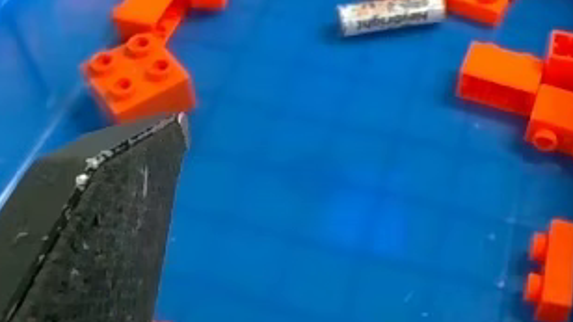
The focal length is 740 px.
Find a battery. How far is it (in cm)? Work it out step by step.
Location: (380, 15)
Edge pixels: (339, 21), (443, 5)
Apparent size = √((443 − 339)² + (21 − 5)²) = 105 px
Actual size ≈ 4.6 cm
Distance = focal length × actual size ÷ apparent size = 740 × 4.6 ÷ 105 = 32.4 cm
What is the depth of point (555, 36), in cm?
29.3
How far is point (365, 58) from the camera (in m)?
0.311
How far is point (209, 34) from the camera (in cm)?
31.8
